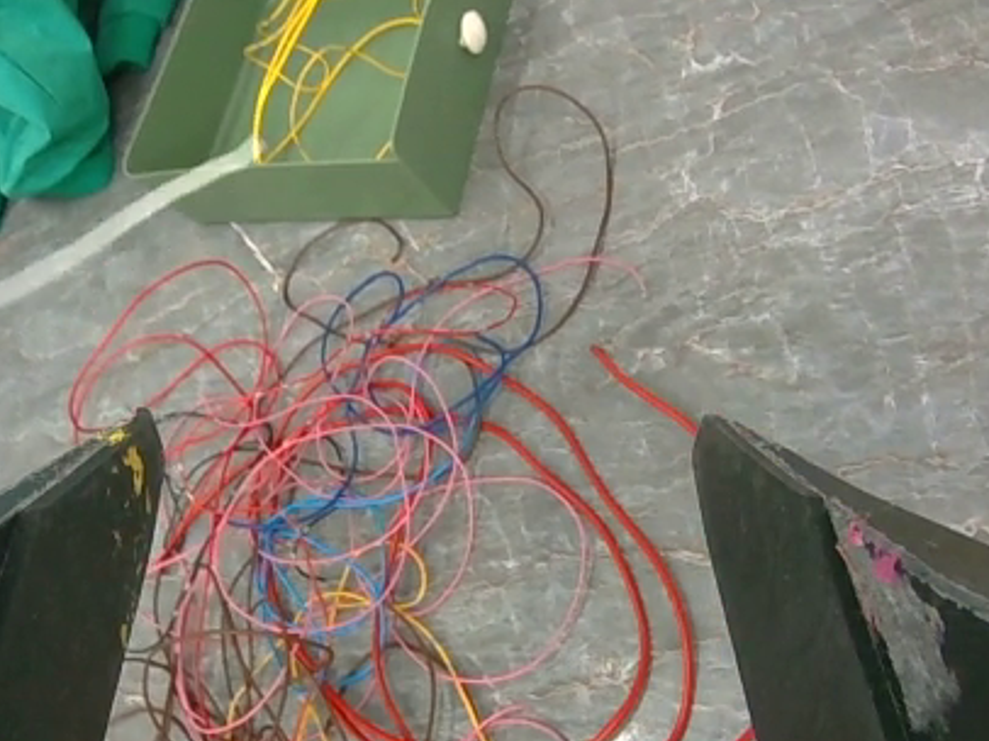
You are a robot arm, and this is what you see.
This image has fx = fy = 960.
Please find the distance between the green box at pixel (x=425, y=115) and the gripper's fingertips. (Unit: cm) Round it. ~34 centimetres.
